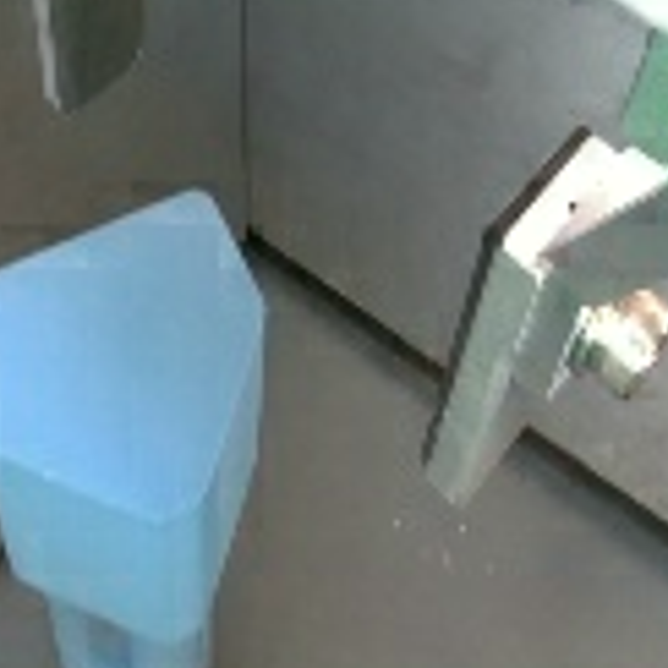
i need the depth for the spot at (177, 522)
(Unit: centimeters)
15.7 cm.
Please tell me the depth of the spot at (117, 128) as seen from the camera. (Unit: centimeters)
34.3 cm.
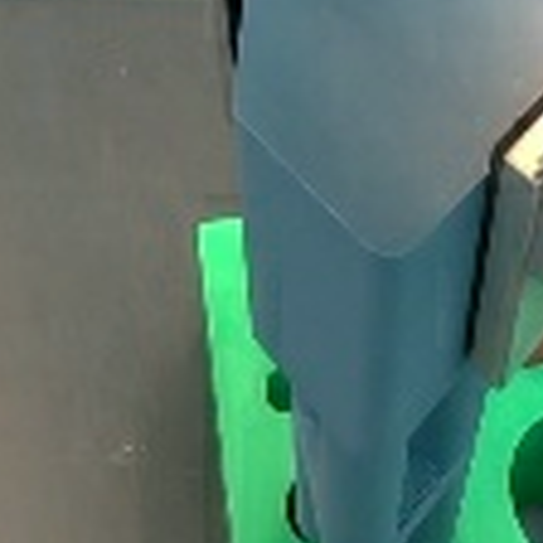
i need the depth for the spot at (458, 249)
(Unit: centimeters)
11.7 cm.
Please tell me the depth of the spot at (429, 278) as seen from the camera. (Unit: centimeters)
11.5 cm.
